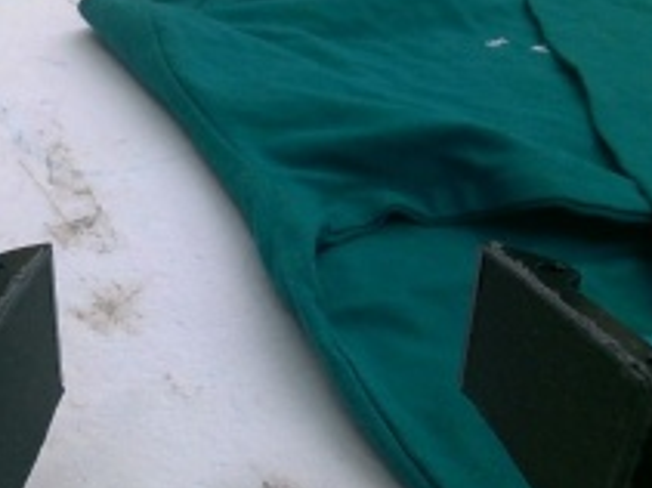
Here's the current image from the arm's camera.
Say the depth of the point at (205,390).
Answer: 5.9 in from the camera.
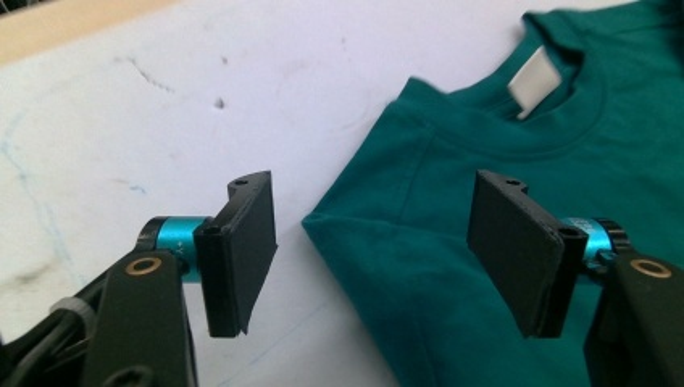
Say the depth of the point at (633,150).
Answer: 6.8 in from the camera.
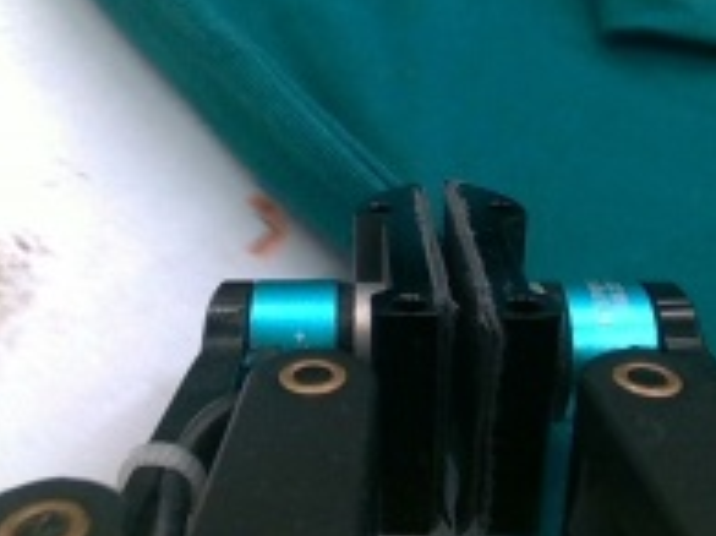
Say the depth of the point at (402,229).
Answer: 3.7 in from the camera.
